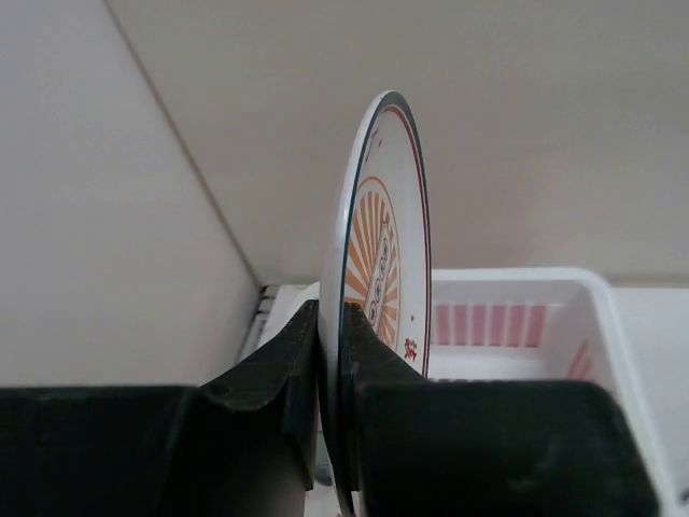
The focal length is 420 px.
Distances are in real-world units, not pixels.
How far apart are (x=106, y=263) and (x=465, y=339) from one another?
1.324 feet

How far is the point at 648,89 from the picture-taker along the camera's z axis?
1.245ft

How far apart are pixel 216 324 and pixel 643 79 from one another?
0.578m

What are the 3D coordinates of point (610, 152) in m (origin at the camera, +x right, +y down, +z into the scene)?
(0.271, -0.115, 0.430)

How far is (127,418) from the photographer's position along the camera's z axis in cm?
3.3

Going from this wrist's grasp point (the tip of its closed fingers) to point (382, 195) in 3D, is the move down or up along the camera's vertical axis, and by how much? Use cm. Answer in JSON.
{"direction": "up", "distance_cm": 4.8}

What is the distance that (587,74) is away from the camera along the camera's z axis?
379 millimetres

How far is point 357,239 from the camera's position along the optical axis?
0.540 ft

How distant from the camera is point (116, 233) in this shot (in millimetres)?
435

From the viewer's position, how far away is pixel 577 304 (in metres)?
0.418

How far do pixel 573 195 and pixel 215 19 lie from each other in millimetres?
422

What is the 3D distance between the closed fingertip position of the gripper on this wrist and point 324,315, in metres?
0.035

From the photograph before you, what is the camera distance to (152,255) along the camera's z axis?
48.8 cm

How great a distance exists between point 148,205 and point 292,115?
0.193 meters

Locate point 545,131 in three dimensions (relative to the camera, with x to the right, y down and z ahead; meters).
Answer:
(0.202, -0.135, 0.427)

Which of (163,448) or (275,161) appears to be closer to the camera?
(163,448)

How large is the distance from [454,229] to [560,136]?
16.8cm

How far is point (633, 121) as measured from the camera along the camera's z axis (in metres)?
0.402

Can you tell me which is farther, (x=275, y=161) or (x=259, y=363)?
(x=275, y=161)

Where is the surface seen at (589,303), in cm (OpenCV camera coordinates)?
(23.1, 3.7, 39.9)

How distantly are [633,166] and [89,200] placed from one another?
1.806 feet

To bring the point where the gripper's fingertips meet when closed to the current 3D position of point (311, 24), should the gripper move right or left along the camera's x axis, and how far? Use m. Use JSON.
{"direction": "left", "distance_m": 0.028}

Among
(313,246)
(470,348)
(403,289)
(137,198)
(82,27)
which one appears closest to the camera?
(403,289)

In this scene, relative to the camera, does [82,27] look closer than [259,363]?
No

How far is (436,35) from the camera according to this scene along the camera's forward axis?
1.240ft

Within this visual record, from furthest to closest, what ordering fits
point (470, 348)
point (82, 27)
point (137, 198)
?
point (470, 348)
point (137, 198)
point (82, 27)

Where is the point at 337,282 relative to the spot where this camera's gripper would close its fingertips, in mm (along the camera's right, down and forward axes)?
(3, -11, -37)
